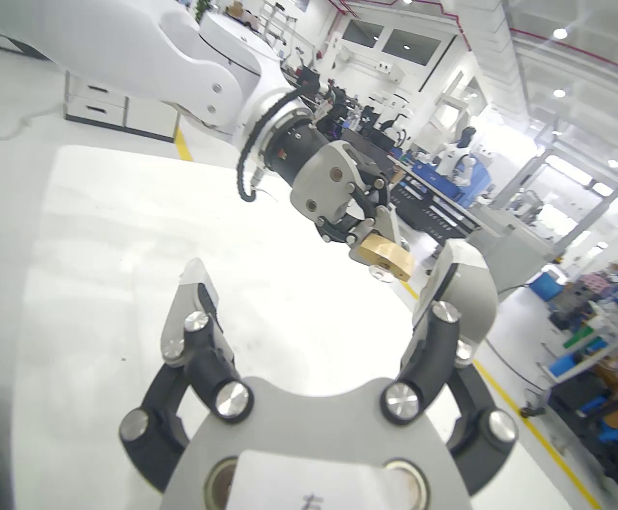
### How far is the point at (286, 341) from where the picture was taken (meters)?
Roughly 0.33 metres.

### Range to the point at (77, 267) (meters)?
That's 0.27 metres.

### Would you say the padlock at (386, 256) lies more than 0.29 metres from where the camera is? Yes or no?
no

### Report the depth value at the point at (539, 422). Measure in meters.
Roughly 1.43 metres.

### If you stretched a string from the padlock at (386, 256) straight to the point at (286, 341), how long would it be (meters)?
About 0.22 metres.

